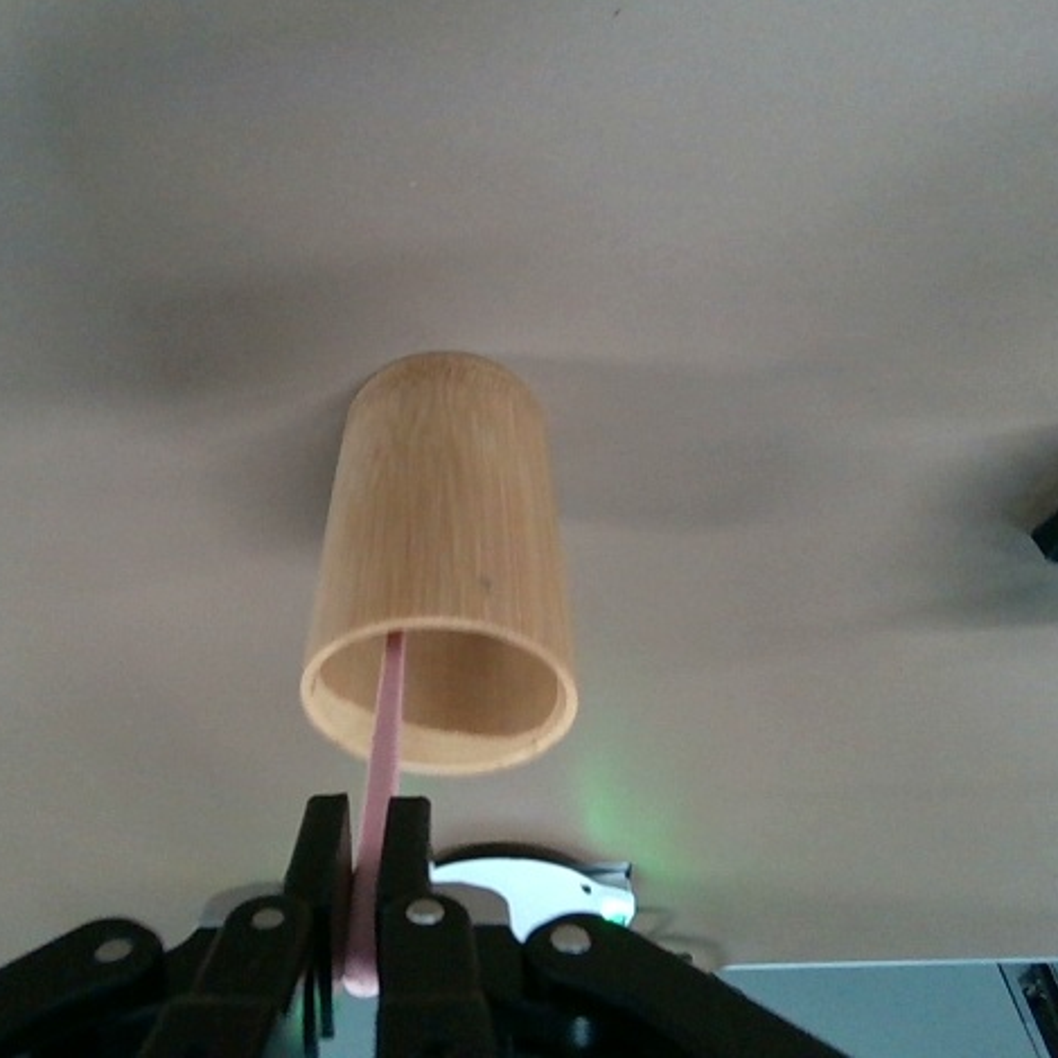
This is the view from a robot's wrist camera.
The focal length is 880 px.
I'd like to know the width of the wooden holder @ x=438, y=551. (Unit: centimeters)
7.6 cm

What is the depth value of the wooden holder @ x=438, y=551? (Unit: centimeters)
25.2 cm

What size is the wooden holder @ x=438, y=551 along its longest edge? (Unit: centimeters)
14.8 cm

